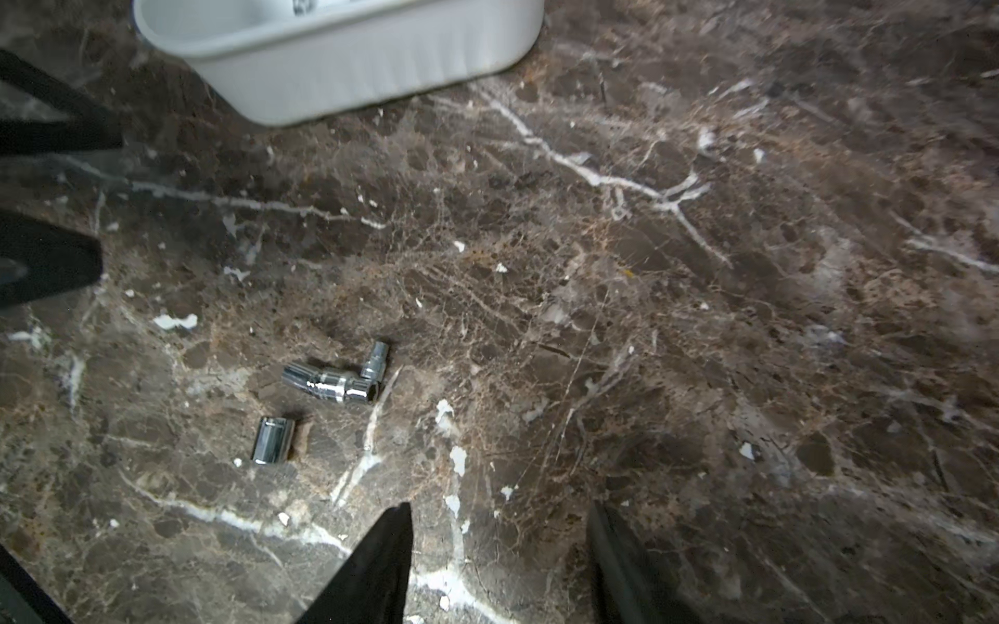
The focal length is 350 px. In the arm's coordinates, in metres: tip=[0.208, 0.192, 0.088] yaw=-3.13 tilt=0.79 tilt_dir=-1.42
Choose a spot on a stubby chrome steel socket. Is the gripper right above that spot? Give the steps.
Stubby chrome steel socket: at (331, 384)
Where the gripper would land: (517, 485)
Error right in the image ≈ -0.094 m
Error up in the image ≈ 0.043 m
Image right, in the arm's axes = (cos(yaw), sin(yaw)) = (cos(-3.13), sin(-3.13)) = (-1.000, -0.012)
Image up, in the arm's axes = (-sin(yaw), cos(yaw)) = (0.012, -1.000)
Move = error right * image right + error up * image up = -0.094 * (-1.000, -0.012) + 0.043 * (0.012, -1.000) = (0.095, -0.042) m
Goal = tip + move = (0.208, 0.192) + (0.095, -0.042) = (0.303, 0.150) m
Length of the move = sqrt(0.095^2 + (-0.042)^2) = 0.104 m
Lined up (within 0.02 m)? 0.104 >= 0.02, so no
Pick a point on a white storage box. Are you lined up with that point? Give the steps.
White storage box: at (293, 68)
Where the gripper would land: (517, 485)
Error right in the image ≈ -0.124 m
Error up in the image ≈ 0.207 m
Image right, in the arm's axes = (cos(yaw), sin(yaw)) = (cos(-3.13), sin(-3.13)) = (-1.000, -0.012)
Image up, in the arm's axes = (-sin(yaw), cos(yaw)) = (0.012, -1.000)
Move = error right * image right + error up * image up = -0.124 * (-1.000, -0.012) + 0.207 * (0.012, -1.000) = (0.126, -0.206) m
Goal = tip + move = (0.208, 0.192) + (0.126, -0.206) = (0.334, -0.014) m
Length of the move = sqrt(0.126^2 + (-0.206)^2) = 0.241 m
Lined up (within 0.02 m)? 0.241 >= 0.02, so no
